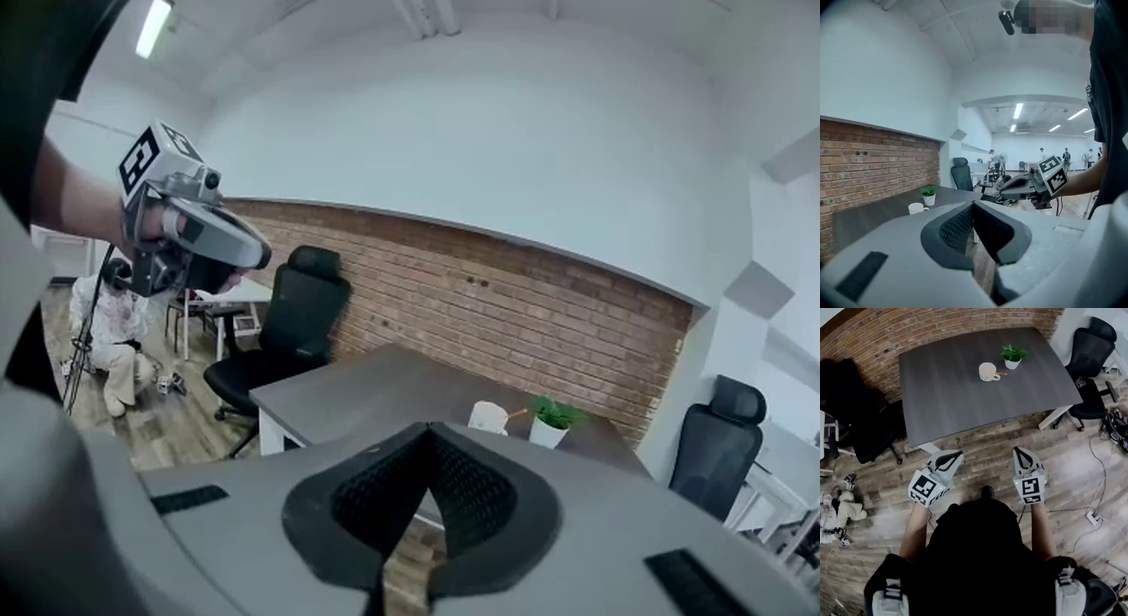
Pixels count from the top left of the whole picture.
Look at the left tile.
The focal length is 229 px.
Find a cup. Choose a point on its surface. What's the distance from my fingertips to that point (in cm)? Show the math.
Where the fingertips would meet: at (422, 421), depth ≈ 10.7 cm
Cup: at (489, 418), depth ≈ 58.0 cm
Ahead = object depth − fingertip depth = 58.0 − 10.7 = 47.3 cm
Right of the fingertips ≈ 14.9 cm
Down from the fingertips ≈ 22.8 cm
Total distance = √(ahead² + right² + down²) = √(47.3² + 14.9² + 22.8²) = 54.6 cm
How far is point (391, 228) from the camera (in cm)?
118.4
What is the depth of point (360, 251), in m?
1.245
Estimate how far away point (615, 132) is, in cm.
71.6
